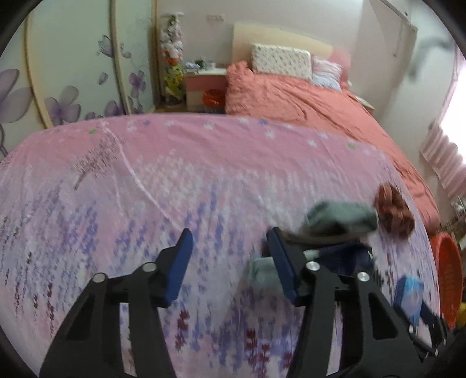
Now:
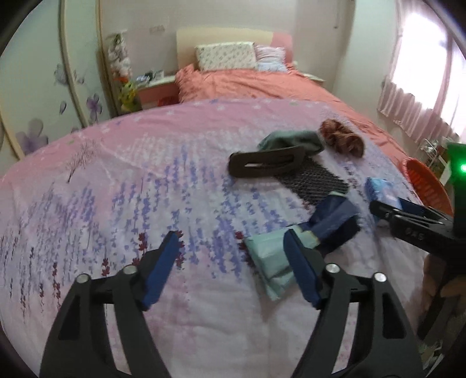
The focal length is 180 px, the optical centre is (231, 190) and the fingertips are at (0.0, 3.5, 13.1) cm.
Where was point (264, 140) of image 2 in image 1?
[315, 212]
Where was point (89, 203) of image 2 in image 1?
[91, 232]
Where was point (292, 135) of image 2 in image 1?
[351, 219]
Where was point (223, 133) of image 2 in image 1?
[267, 179]
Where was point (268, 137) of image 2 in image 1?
[322, 211]
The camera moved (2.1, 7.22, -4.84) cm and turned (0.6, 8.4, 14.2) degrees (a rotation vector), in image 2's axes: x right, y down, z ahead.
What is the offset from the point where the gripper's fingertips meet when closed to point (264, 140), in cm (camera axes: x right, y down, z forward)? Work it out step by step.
Same point in image 1: (315, 212)
Lens distortion: small
Without the rotation = (315, 212) rotated by (-0.6, -8.4, -14.2) degrees = (288, 196)
Disparity in y = 196 − 140 = 56 px
Pixels from centre = 196 − 190 = 6 px
Depth = (focal length × move down − pixels from centre × move ahead) ÷ disparity = (180 × 7.22 − 6 × (-4.84)) ÷ 56 = (1299.6 − (-29.04)) ÷ 56 = 1328.64 ÷ 56 = 23.7 cm
Right of the camera ≈ 4.5 cm
Down from the camera ≈ -6.8 cm
Offset = (right, down, depth) − fingertips = (4.5, -6.8, 23.7) − (0.0, 3.5, 13.1) = (4.5, -10.3, 10.6) cm
Between the fingers? no
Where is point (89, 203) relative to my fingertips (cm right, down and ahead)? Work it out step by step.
Same point in image 1: (91, 232)
Lens distortion: too large to triangulate
Depth by eye ≈ 17.7 cm
Right of the camera ≈ -18.3 cm
Down from the camera ≈ 1.7 cm
Offset = (right, down, depth) − fingertips = (-18.3, 1.7, 17.7) − (0.0, 3.5, 13.1) = (-18.3, -1.8, 4.6) cm
Between the fingers? no
